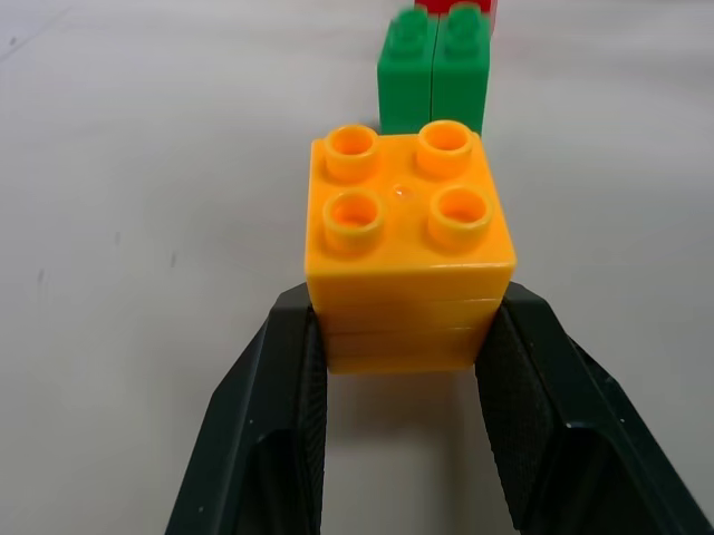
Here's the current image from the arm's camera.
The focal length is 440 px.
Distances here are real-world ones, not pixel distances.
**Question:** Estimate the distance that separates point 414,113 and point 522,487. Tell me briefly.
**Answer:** Just about 0.106 meters.

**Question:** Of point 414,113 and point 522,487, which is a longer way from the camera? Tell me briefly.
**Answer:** point 414,113

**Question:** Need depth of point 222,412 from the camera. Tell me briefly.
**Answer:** It's roughly 0.063 meters from the lens.

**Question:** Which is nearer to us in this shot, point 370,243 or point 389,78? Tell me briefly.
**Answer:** Should be point 370,243.

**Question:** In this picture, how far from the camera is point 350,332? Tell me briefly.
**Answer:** It's roughly 0.082 meters from the lens.

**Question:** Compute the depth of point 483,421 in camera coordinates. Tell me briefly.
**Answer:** Estimated at 0.089 meters.

